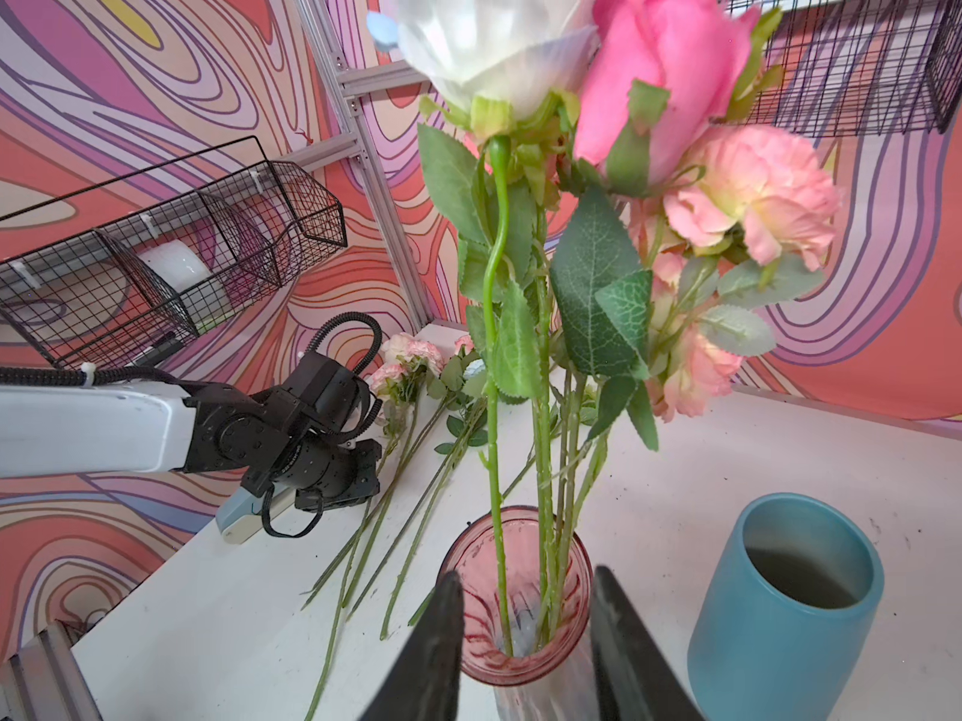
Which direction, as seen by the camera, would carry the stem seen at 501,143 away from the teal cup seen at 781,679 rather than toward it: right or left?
left
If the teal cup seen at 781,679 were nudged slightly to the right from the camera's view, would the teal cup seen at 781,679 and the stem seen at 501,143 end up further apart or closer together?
further apart
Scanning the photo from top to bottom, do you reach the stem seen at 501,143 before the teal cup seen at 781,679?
yes
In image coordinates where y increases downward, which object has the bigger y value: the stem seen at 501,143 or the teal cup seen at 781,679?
the teal cup
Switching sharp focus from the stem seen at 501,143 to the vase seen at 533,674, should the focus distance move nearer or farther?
farther
